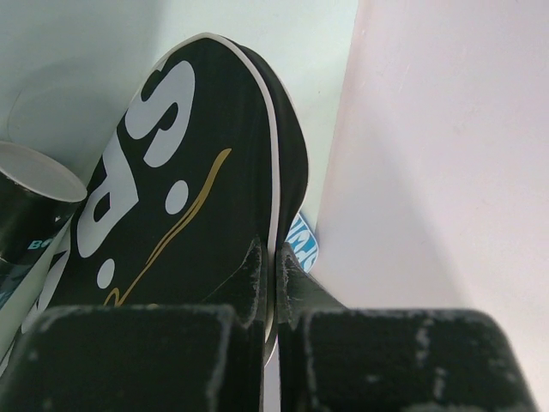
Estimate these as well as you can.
**Looking at this photo, would you say the spot at pixel column 168, row 296 is nearer to the camera than the spot at pixel column 310, row 94? Return a boolean.**
True

**Report the depth value at the spot at pixel column 446, row 169. Round it.**
Around 47 centimetres

**Could you check which is nearer to the camera, the spot at pixel column 111, row 260 or the spot at pixel column 28, row 201?**
The spot at pixel column 28, row 201

**What depth does the camera see the spot at pixel column 20, row 89 at? Round it.**
Around 23 centimetres

**the depth at the spot at pixel column 257, row 107? Round it.**
Around 16 centimetres

**What's the spatial distance between the spot at pixel column 28, row 201 and the spot at pixel column 168, row 296? Round it.**
Around 12 centimetres

**need distance the spot at pixel column 446, row 169 to the spot at pixel column 310, row 94
Round it.**
Around 22 centimetres

